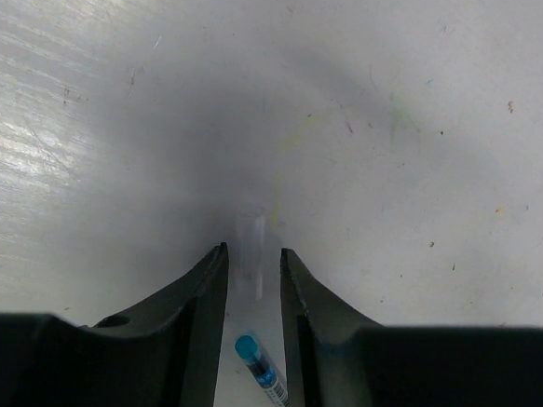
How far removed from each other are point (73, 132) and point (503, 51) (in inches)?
7.02

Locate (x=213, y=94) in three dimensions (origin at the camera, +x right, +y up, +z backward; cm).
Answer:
(-2.0, 3.8, -12.9)

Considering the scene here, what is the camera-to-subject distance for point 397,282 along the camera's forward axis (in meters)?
0.192

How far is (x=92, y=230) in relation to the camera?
131 millimetres

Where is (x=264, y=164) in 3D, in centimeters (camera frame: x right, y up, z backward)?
(-0.3, 1.5, -14.4)

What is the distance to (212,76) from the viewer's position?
0.126 meters

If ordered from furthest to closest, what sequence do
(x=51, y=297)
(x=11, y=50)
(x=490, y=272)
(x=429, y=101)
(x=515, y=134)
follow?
1. (x=490, y=272)
2. (x=515, y=134)
3. (x=429, y=101)
4. (x=51, y=297)
5. (x=11, y=50)

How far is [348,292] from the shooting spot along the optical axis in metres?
0.183

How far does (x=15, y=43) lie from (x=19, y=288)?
3.27 inches

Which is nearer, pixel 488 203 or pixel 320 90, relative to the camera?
pixel 320 90

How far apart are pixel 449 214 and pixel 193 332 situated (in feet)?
0.505

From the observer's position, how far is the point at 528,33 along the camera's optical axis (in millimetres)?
163

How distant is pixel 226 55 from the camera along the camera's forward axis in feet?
0.411

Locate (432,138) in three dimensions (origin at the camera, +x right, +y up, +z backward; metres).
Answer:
(0.073, 0.030, -0.166)

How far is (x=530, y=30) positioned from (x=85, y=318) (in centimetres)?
22.6

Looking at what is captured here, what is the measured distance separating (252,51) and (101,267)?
97 mm

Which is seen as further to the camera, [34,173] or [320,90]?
[320,90]

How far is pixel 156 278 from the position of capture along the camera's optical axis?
0.147 meters

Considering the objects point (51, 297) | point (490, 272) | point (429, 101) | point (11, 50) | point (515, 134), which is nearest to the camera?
point (11, 50)

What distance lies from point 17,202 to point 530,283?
0.282 metres

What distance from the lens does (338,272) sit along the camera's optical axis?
0.176 m

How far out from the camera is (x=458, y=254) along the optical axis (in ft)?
0.657
